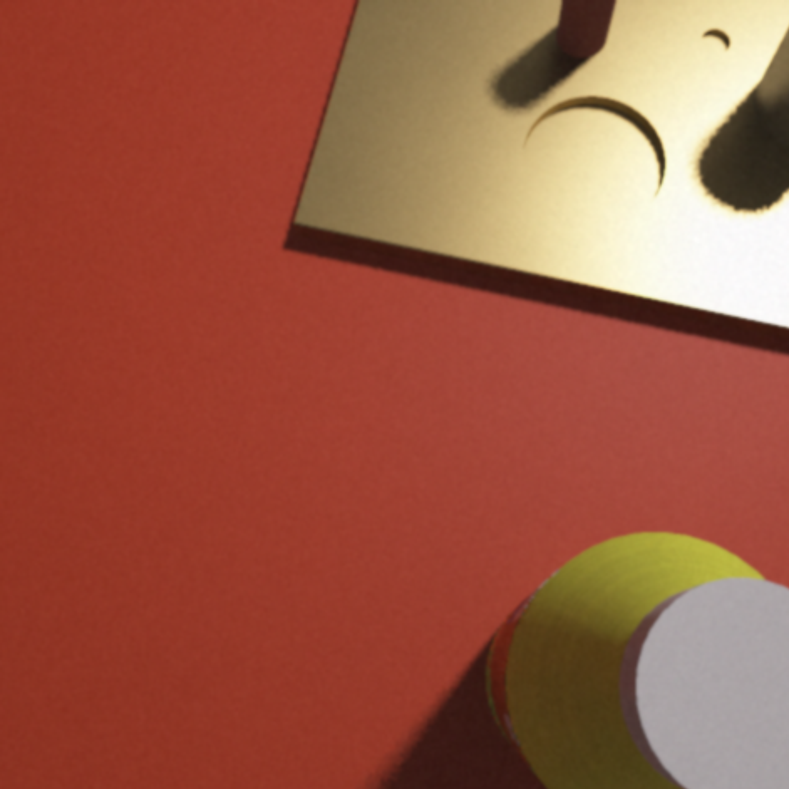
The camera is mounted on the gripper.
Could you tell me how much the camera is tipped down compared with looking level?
74°
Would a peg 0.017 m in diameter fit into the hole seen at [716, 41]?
no
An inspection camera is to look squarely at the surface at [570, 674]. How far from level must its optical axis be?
24°
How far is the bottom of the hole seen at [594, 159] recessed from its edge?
0.005 m
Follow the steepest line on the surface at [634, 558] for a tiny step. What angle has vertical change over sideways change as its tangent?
66°
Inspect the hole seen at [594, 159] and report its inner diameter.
0.050 m
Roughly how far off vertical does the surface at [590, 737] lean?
24°
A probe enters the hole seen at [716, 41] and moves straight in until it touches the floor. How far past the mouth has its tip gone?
0.003 m
